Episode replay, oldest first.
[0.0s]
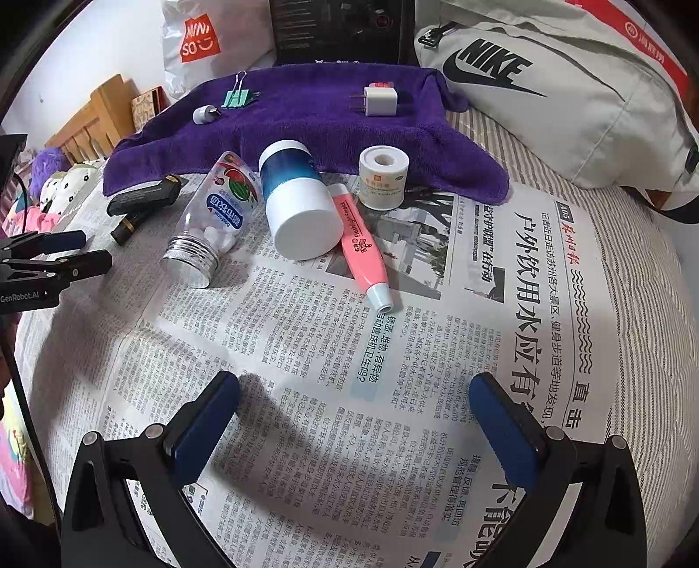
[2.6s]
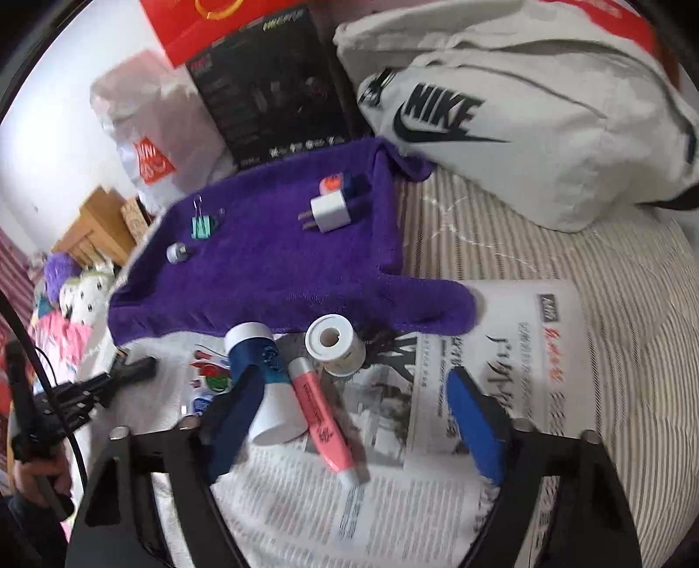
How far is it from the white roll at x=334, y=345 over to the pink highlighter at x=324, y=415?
4.1 centimetres.
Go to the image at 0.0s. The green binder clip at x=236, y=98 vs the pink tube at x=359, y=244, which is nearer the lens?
The pink tube.
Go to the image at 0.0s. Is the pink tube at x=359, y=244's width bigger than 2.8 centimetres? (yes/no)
No.
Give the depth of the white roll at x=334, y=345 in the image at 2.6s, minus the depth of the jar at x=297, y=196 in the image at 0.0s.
2.8 centimetres.
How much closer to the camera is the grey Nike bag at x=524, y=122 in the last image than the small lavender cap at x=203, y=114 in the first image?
8.6 centimetres.
